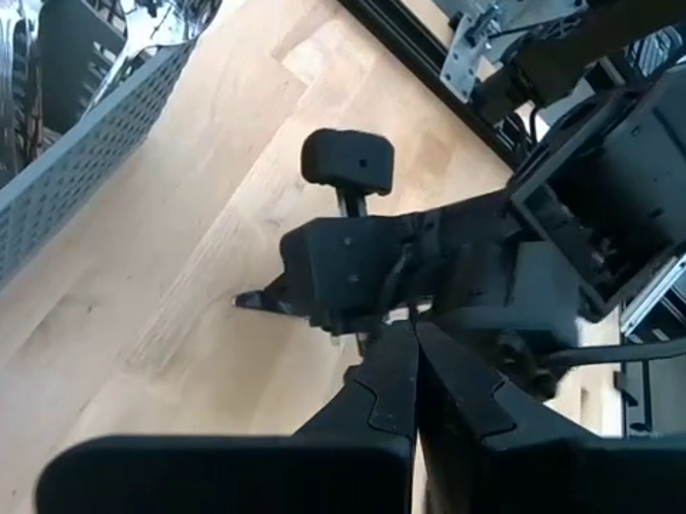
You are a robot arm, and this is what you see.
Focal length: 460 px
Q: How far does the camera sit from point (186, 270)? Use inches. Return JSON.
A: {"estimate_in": 13.2}
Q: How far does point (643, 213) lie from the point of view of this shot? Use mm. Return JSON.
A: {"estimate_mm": 194}
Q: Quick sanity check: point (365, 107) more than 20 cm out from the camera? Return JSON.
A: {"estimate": true}
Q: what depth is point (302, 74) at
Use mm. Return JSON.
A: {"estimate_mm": 473}
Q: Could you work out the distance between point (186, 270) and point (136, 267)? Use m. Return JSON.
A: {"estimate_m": 0.032}
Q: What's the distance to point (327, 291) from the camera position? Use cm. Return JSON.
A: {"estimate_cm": 23.5}
